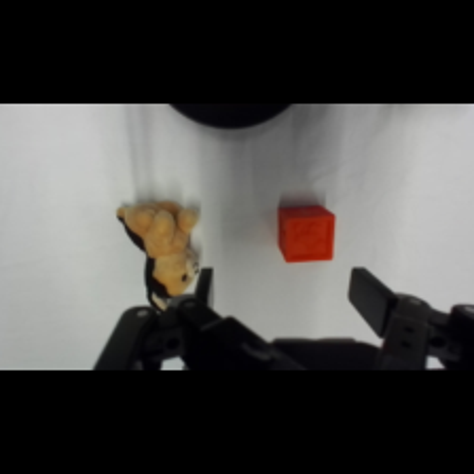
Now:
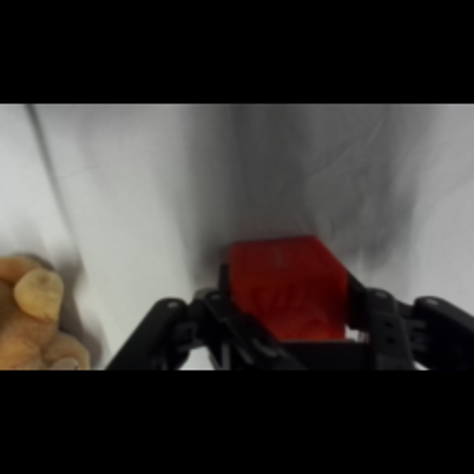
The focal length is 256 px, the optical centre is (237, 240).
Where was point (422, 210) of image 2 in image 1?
[373, 197]
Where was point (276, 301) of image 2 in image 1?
[308, 225]
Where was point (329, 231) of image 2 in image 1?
[329, 204]
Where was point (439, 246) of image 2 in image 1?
[380, 216]
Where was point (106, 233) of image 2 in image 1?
[218, 194]
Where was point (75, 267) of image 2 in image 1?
[196, 211]
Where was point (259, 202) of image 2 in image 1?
[298, 185]
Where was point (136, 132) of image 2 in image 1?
[245, 145]
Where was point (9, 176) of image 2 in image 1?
[175, 159]
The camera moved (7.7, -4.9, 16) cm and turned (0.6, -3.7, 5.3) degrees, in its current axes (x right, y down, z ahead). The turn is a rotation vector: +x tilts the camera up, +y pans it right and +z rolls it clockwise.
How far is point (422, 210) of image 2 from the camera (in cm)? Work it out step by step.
Same point in image 1: (373, 197)
Lens distortion: small
Corrected for the turn = (373, 197) rotated by (-0.6, 3.7, -5.3) degrees = (390, 185)
Disparity in x = 390 − 422 = -32 px
Pixels from centre = 390 − 237 = 153 px
Depth = (focal length × move right − pixels from centre × move ahead) ÷ disparity = (256 × 7.7 − 153 × 16) ÷ (-32) = (1971.2 − 2448) ÷ (-32) = -476.8 ÷ (-32) = 14.9 cm
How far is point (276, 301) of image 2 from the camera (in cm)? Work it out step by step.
Same point in image 1: (308, 225)
Lens distortion: small
Corrected for the turn = (308, 225) rotated by (-0.6, 3.7, -5.3) degrees = (324, 220)
Disparity in y = 220 − 301 = -81 px
Pixels from centre = 220 − 240 = -20 px
Depth = (focal length × move down − pixels from centre × move ahead) ÷ disparity = (256 × (-4.9) − (-20) × 16) ÷ (-81) = (-1254.4 − (-320)) ÷ (-81) = -934.4 ÷ (-81) = 11.5 cm
